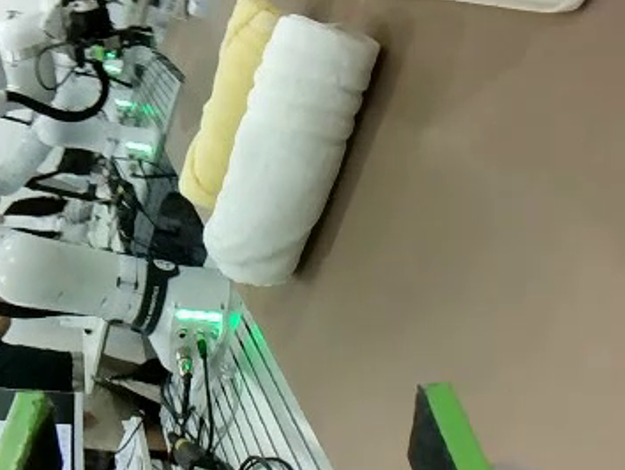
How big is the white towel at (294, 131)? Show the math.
Real size ≈ 20.4 cm
Endpoints: (244, 282), (329, 28)
Apparent size = sqrt((329 - 244)^2 + (282 - 28)^2) = 268 px
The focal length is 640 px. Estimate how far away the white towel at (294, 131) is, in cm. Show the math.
Distance from the camera = focal length * real size / apparent size = 640 * 20.4 / 268 = 48.7 cm
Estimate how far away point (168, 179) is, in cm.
209.1
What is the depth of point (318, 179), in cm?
47.7
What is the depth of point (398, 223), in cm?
40.9
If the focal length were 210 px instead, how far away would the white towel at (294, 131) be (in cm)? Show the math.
Distance from the camera = focal length * real size / apparent size = 210 * 20.4 / 268 = 16.0 cm
